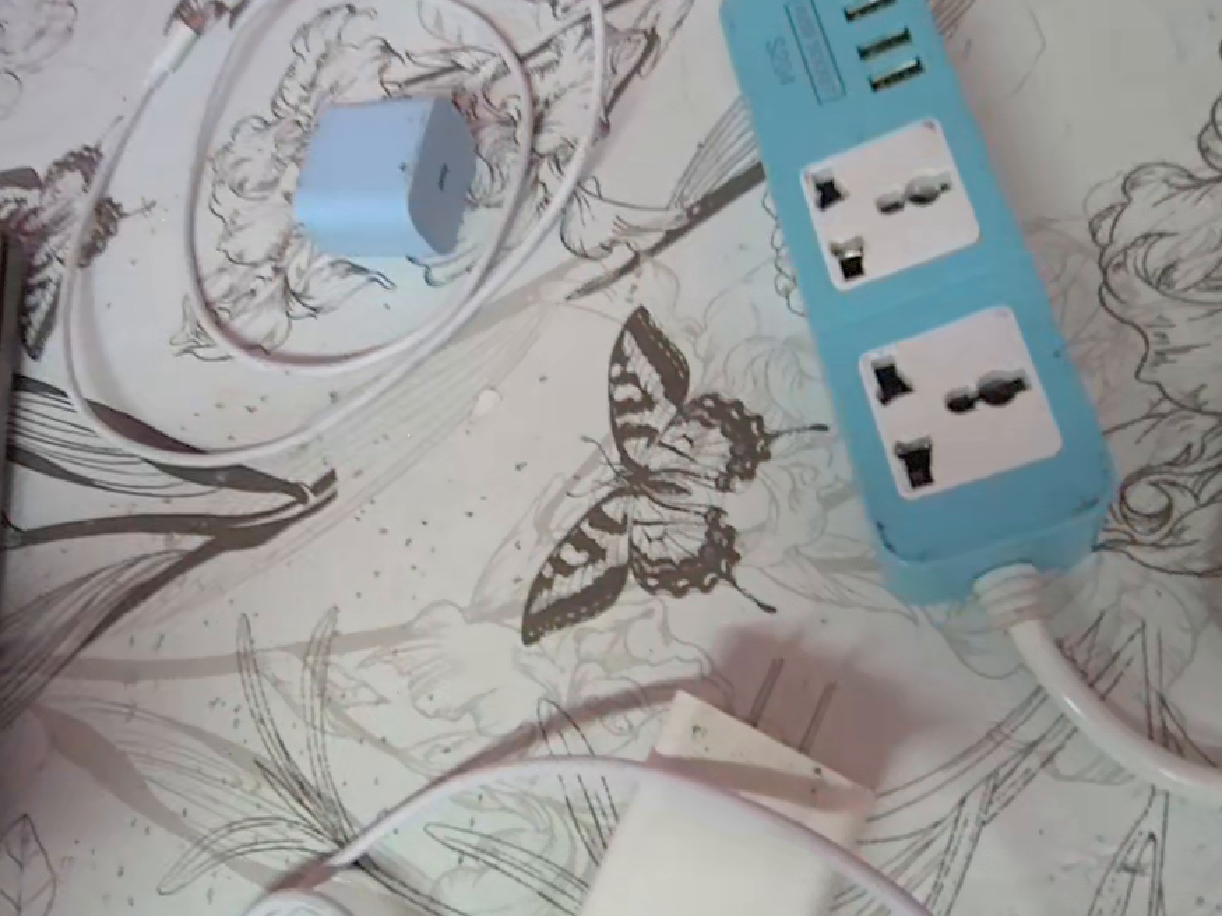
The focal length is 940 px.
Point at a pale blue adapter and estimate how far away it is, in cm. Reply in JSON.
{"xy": [381, 198], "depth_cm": 27.4}
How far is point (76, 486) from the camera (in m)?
0.315
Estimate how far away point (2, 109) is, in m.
0.389
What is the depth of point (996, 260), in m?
0.210
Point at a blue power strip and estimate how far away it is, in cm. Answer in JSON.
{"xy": [968, 425], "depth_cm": 20.1}
